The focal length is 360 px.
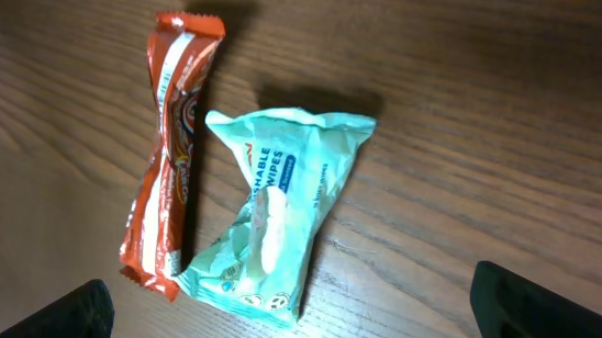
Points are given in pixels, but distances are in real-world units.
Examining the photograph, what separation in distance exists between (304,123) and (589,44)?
13.0 cm

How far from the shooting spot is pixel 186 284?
0.587 feet

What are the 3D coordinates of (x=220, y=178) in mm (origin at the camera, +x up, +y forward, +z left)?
(-6, 221, 51)

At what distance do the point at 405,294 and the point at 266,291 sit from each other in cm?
7.5

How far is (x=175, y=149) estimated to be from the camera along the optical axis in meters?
0.198

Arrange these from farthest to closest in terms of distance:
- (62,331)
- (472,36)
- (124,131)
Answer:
(124,131) > (472,36) > (62,331)

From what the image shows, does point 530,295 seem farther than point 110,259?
No

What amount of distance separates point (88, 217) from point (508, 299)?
26.6cm

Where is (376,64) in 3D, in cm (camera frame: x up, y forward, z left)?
(5.5, 19.0, -3.9)

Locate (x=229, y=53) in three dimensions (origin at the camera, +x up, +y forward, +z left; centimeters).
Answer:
(7.0, 21.4, 4.4)

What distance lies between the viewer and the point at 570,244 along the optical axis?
170 millimetres

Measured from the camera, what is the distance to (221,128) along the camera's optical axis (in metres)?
0.176

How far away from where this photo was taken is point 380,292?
195 millimetres

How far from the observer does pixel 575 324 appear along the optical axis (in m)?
0.065

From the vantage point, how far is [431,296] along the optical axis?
188 mm

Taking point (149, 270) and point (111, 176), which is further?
point (111, 176)

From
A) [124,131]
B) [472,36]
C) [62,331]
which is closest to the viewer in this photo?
[62,331]

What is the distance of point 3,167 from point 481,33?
352mm

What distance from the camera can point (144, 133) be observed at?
0.235 m

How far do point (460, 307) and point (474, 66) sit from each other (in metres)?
0.121

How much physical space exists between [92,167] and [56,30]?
0.106 metres

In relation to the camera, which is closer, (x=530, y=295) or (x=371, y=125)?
(x=530, y=295)

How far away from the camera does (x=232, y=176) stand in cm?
21.8
